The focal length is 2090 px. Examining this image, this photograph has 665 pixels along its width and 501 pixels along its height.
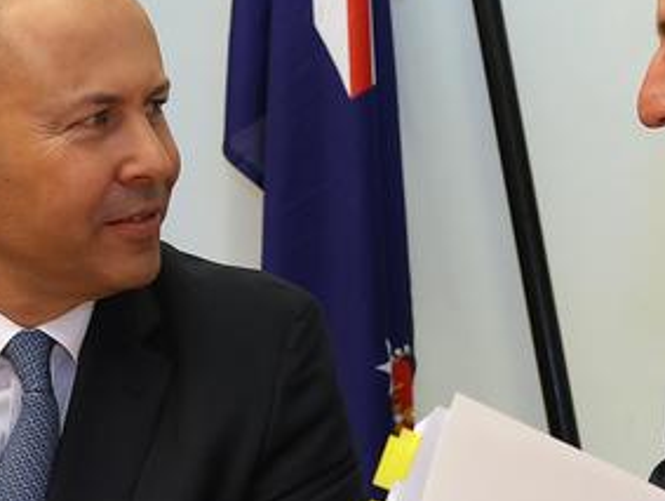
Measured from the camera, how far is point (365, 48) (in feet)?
10.3

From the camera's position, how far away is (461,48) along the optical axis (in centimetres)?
337

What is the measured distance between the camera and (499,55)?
321 cm

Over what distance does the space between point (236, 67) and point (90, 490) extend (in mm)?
1363

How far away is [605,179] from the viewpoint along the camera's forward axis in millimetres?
3381

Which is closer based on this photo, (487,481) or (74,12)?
(487,481)

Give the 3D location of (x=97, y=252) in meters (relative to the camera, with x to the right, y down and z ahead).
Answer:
(-0.23, 0.00, 2.08)

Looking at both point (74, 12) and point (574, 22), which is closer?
point (74, 12)

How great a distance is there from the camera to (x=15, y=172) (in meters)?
2.12

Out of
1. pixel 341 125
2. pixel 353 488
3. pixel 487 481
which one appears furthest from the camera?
pixel 341 125

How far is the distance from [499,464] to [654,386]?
2157 millimetres

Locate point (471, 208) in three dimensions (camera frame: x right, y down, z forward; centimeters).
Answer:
(22, -7, 337)

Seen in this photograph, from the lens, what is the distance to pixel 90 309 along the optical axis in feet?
6.90

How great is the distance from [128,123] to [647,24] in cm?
147

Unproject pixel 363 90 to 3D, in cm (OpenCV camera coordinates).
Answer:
(5, -24, 312)

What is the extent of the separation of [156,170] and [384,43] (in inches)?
44.6

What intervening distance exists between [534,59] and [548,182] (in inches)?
7.8

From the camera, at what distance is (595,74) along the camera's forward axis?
3.38 meters

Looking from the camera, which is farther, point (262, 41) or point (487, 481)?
point (262, 41)

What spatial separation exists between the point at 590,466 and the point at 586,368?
2.10 m

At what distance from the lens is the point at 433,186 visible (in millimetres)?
3373

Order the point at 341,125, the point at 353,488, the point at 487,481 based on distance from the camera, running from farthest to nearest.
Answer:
the point at 341,125
the point at 353,488
the point at 487,481

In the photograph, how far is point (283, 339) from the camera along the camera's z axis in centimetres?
210
